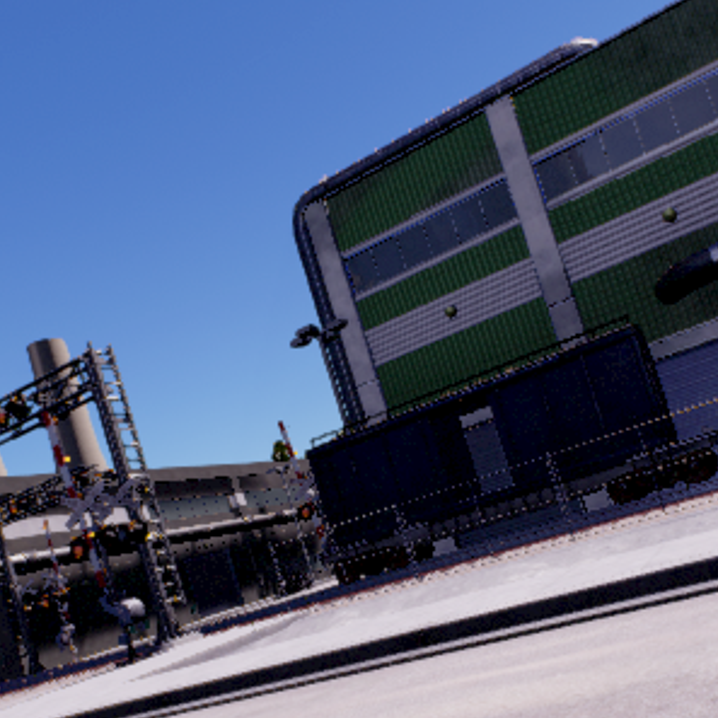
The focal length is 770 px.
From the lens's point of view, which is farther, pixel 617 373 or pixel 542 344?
pixel 542 344

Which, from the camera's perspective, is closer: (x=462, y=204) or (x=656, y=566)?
(x=656, y=566)

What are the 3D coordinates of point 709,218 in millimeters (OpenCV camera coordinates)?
(11367, -4304, 25856)

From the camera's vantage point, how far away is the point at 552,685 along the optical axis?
514 cm

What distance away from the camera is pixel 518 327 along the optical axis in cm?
2843

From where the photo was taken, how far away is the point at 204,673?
11.2 m

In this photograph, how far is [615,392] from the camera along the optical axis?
2166cm

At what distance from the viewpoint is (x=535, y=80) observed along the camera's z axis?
94.5 ft

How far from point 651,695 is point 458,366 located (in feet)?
83.0

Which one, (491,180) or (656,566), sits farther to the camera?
(491,180)

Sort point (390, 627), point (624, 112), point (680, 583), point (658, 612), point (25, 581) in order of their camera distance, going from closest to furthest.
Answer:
point (658, 612)
point (680, 583)
point (390, 627)
point (624, 112)
point (25, 581)

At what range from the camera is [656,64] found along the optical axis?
27203 millimetres

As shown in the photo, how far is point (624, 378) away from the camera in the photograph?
70.8 ft

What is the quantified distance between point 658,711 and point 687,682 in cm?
49

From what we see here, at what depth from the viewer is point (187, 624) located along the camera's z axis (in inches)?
1889

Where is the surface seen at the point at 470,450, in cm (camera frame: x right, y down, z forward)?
(426, 361, 2905)

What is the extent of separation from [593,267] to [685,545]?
19660 millimetres

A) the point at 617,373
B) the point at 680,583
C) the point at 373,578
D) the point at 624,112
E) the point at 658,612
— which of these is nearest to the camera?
the point at 658,612

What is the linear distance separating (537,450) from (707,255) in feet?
26.7

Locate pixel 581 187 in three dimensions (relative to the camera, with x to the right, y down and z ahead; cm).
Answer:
(771, -562, 2791)

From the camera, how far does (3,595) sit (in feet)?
124

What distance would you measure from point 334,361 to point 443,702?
27178 mm

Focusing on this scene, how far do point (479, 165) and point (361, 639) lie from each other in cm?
2342
